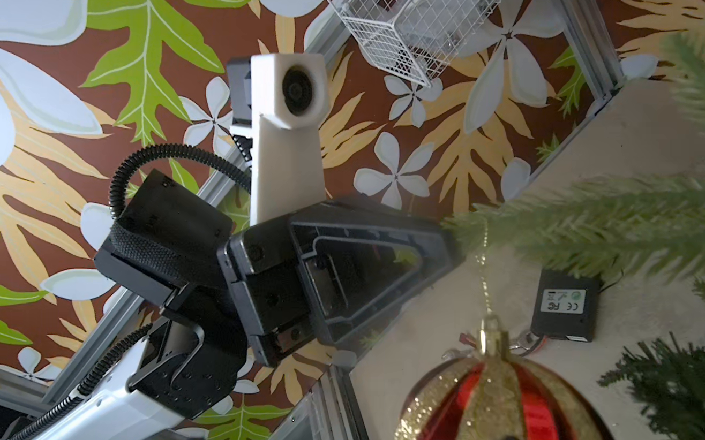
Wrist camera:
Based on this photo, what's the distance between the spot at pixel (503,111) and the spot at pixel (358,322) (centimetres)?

~59.6cm.

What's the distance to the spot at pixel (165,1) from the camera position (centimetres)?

~46.8cm.

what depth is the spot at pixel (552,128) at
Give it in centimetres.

~69.8cm.

